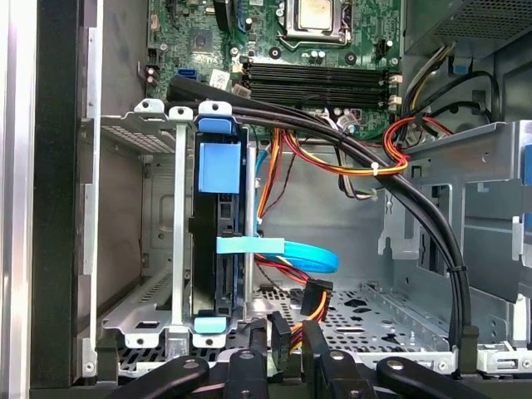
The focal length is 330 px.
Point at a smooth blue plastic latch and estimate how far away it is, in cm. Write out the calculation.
Location: (219, 178)
Opposite edges: (218, 193), (220, 144)
Size in the image = sqrt((220 - 218)**2 + (193 - 144)**2) = 49 px
True size ~ 2.6 cm
Depth = focal length * true size / size in the image = 330 * 2.6 / 49 = 17.5 cm
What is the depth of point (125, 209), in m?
0.272
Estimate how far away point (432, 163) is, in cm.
26.9
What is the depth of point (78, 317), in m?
0.157
